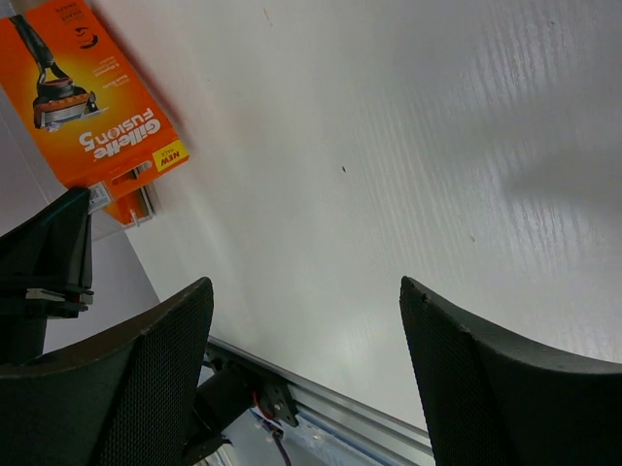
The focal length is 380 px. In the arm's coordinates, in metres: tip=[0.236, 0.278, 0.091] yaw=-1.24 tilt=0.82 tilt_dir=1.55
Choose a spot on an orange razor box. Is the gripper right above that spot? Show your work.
Orange razor box: pixel (93, 120)
Where the gripper would land: (419, 207)
Offset right in the picture ≈ -0.271 m
Offset up in the picture ≈ 0.000 m
Picture right, in the arm's axes = (cos(yaw), sin(yaw)) = (cos(-1.24), sin(-1.24)) = (0.325, -0.946)
Picture up, in the arm's axes = (-sin(yaw), cos(yaw)) = (0.946, 0.325)
Move = offset right × picture right + offset up × picture up = -0.271 × (0.325, -0.946) + 0.000 × (0.946, 0.325) = (-0.088, 0.256) m
Target = tip + move = (0.236, 0.278) + (-0.088, 0.256) = (0.148, 0.534) m
Length of the move = √((-0.088)² + 0.256²) = 0.271 m
Lined up (within 0.02 m)? 0.271 ≥ 0.02, so no
